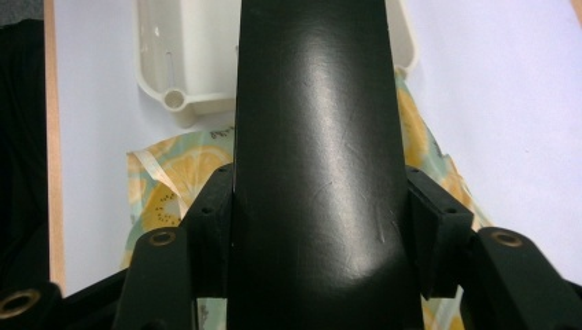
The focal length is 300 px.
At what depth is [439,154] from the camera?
15.6 cm

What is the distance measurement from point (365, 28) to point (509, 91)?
9.92 inches

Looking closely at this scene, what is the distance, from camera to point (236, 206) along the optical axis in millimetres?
83

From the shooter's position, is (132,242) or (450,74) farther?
(450,74)

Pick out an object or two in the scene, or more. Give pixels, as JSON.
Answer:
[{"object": "bag", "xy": [165, 186]}]

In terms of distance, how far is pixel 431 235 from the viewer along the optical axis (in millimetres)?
74

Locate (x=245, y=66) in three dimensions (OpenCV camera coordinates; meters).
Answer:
(-0.015, -0.031, 0.095)

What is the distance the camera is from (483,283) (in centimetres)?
6.2

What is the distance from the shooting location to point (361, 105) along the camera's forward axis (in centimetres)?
9.3

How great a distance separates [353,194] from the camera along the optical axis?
0.084m

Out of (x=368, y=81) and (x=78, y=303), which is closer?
(x=78, y=303)

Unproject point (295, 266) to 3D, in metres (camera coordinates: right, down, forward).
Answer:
(0.001, 0.027, 0.079)

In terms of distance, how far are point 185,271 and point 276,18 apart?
0.087 m

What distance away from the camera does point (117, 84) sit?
0.743 ft

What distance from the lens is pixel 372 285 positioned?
0.078 meters

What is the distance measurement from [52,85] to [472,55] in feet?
1.180

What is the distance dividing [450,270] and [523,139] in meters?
0.265

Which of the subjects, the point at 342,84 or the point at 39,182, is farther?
the point at 39,182
